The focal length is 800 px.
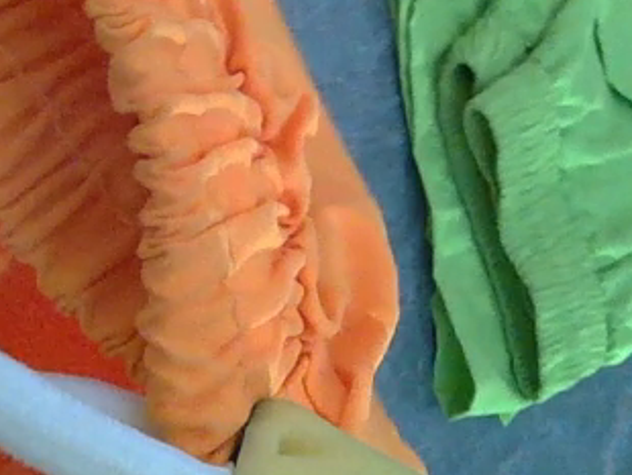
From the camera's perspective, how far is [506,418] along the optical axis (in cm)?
46.8

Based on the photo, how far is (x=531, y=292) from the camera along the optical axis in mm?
435

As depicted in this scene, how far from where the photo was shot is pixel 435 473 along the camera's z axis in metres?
0.439

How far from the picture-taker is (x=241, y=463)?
0.263 feet

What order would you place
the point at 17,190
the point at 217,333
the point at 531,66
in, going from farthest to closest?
1. the point at 531,66
2. the point at 17,190
3. the point at 217,333

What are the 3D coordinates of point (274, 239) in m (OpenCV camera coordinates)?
(-0.005, 0.000, 0.094)

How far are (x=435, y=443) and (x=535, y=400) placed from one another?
2.44 inches

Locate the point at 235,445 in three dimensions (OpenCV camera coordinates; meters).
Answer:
(-0.009, 0.022, 0.085)

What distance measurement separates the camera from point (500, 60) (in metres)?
0.422

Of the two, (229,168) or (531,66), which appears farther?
(531,66)

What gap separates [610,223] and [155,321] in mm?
424

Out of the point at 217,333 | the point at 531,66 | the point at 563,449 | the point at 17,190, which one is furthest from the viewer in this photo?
the point at 563,449

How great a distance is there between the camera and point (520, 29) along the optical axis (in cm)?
43.8

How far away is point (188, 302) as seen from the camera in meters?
0.085

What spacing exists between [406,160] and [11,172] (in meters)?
0.329

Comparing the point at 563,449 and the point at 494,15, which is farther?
the point at 563,449

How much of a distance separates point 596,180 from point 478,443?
15.9cm

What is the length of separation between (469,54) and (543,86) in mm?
40

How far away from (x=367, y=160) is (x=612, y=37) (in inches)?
7.26

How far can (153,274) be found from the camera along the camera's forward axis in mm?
86

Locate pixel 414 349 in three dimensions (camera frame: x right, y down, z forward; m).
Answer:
(0.049, 0.056, 0.428)

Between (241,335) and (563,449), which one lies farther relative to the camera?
(563,449)

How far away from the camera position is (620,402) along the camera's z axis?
1.867ft
